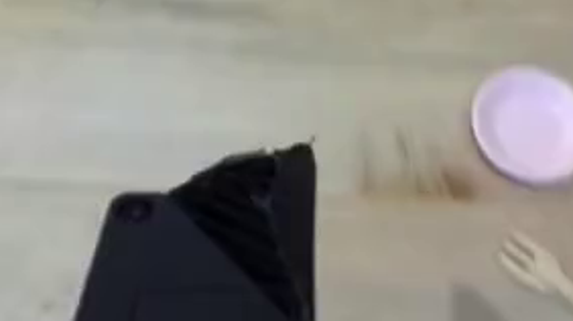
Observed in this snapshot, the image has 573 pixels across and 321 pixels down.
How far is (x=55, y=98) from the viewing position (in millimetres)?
470

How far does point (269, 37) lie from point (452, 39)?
0.126 metres

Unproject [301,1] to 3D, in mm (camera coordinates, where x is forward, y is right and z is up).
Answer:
(506, 11, 110)

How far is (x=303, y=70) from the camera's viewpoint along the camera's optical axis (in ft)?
1.595

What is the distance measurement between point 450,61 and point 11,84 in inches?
11.25

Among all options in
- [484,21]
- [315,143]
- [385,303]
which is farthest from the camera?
[484,21]

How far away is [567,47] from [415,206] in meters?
0.164

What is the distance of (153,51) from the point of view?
48.5cm

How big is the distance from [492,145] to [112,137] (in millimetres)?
238

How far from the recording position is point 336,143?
46.9 cm

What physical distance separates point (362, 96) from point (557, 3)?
0.540 feet

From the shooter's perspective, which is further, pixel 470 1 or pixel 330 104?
pixel 470 1

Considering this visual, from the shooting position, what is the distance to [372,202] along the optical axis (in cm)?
45.7

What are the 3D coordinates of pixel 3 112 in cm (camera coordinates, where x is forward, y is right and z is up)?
(46.4, -17.5, 3.0)

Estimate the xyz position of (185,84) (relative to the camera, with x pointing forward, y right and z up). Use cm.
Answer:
(47.8, -6.5, 4.9)

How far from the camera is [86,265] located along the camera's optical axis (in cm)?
43.5

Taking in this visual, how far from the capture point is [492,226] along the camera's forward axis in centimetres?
45.6

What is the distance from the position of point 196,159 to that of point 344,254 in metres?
0.108

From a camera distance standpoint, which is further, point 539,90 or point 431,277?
point 539,90

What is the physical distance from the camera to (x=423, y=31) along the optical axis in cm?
50.2

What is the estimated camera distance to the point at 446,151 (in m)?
0.471

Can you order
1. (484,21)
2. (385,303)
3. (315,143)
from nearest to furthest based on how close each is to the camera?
(385,303) < (315,143) < (484,21)

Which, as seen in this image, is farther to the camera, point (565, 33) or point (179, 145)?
point (565, 33)
